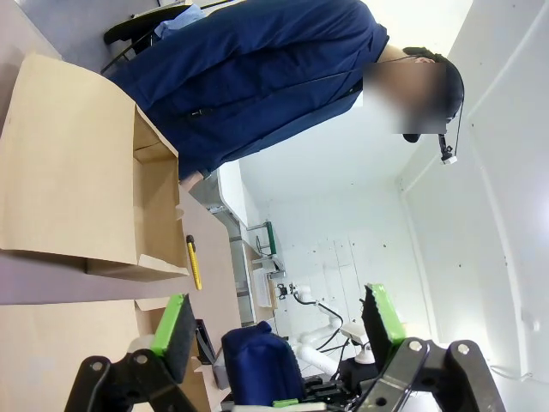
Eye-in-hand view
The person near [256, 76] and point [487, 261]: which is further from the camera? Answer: point [487, 261]
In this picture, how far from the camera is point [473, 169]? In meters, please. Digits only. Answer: 2.19
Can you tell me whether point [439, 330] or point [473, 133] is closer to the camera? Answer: point [473, 133]
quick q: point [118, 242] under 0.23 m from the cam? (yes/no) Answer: no
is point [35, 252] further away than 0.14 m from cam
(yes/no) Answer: yes
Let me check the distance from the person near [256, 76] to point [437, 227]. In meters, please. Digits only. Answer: 2.90
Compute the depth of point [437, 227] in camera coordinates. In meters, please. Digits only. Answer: 2.93
